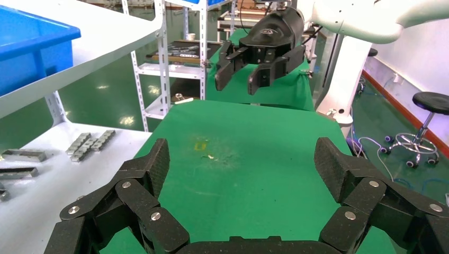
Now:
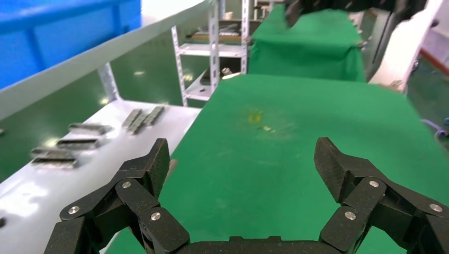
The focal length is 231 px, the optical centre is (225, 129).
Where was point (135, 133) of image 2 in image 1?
[80, 160]
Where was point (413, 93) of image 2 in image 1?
[360, 113]
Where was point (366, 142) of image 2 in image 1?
[299, 169]
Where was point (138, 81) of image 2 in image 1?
[98, 96]
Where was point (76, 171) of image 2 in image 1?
[6, 205]
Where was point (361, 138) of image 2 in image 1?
[296, 165]
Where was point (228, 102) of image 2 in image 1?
[176, 129]
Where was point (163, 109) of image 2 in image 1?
[114, 133]
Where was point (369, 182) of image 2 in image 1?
on the gripper
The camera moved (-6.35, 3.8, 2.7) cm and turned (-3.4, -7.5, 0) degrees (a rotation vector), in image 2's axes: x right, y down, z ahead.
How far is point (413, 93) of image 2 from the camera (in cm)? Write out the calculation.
In image 1: (360, 113)
Lens distortion: small
With the camera's turn undone = (360, 113) rotated by (3.4, 7.5, 0) degrees = (405, 97)
Parallax in x = 405 - 413 = -8 px, too small to triangulate
Estimated depth ~ 235.6 cm
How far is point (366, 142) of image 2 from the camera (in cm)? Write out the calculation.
In image 1: (299, 169)
Lens distortion: small
With the camera's turn undone = (299, 169) rotated by (3.4, 7.5, 0) degrees = (333, 157)
Parallax in x = 333 - 366 = -33 px
Pixels from centre = 333 - 225 = 108 px
Depth = (focal length * move right - pixels from centre * move ahead) / parallax = (231 * (-6.35) - 108 * 2.7) / (-33) = (-1466.85 - 291.6) / (-33) = -1758.45 / (-33) = 53.3 cm
